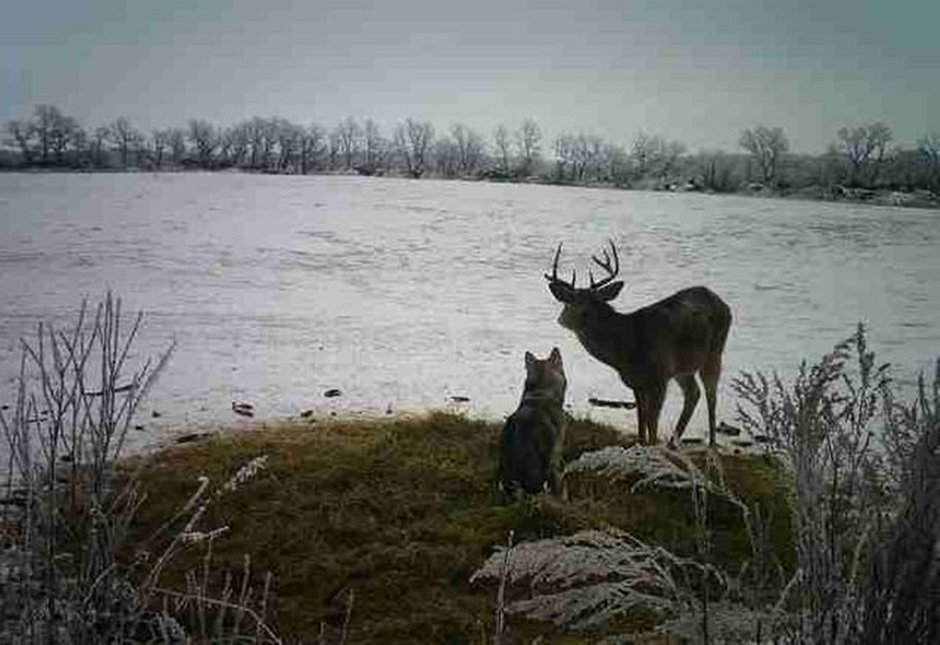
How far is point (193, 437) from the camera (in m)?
8.29
